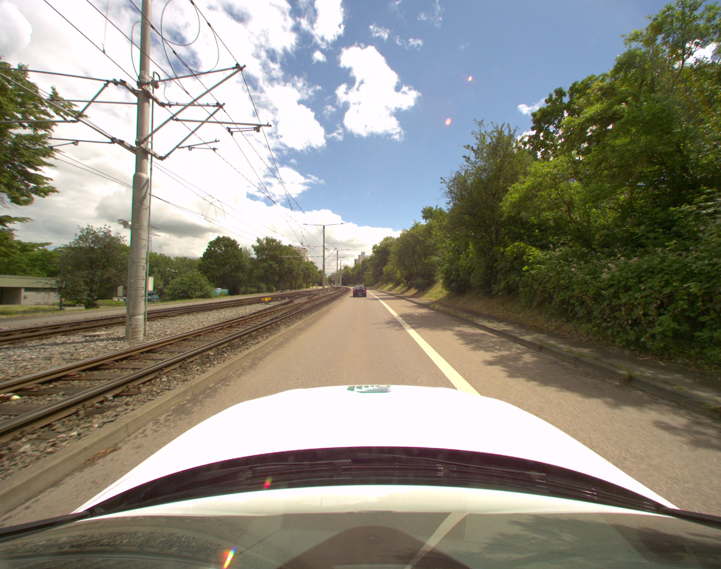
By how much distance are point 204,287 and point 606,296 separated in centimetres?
3254

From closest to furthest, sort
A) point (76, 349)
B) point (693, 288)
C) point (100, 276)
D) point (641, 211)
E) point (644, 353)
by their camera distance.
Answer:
point (693, 288) < point (644, 353) < point (76, 349) < point (641, 211) < point (100, 276)

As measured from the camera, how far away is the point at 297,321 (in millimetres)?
10645

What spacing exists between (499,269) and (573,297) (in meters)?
6.36

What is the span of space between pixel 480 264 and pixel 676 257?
850 cm

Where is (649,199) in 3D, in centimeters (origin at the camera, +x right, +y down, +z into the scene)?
(829, -241, 787)

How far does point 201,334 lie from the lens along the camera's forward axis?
27.1 ft

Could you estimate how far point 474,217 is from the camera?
12.9 meters

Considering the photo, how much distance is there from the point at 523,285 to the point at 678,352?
241 inches

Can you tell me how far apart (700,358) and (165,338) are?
11019 millimetres

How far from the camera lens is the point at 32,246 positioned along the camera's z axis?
14.4 metres

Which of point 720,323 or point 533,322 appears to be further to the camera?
point 533,322

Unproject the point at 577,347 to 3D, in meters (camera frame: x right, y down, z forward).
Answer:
(4.42, 1.34, 5.62)

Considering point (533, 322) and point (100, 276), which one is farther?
point (100, 276)

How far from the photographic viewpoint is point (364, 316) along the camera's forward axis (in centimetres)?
1330

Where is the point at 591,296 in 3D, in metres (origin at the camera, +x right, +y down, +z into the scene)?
(5.51, 0.34, 6.58)

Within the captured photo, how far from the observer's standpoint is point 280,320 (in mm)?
11266

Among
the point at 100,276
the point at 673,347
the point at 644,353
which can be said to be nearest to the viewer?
the point at 673,347

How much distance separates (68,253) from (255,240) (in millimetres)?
28253

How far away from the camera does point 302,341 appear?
24.5 feet

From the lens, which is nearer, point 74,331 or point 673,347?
point 673,347

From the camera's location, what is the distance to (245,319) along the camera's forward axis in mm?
11377

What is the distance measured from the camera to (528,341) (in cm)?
647
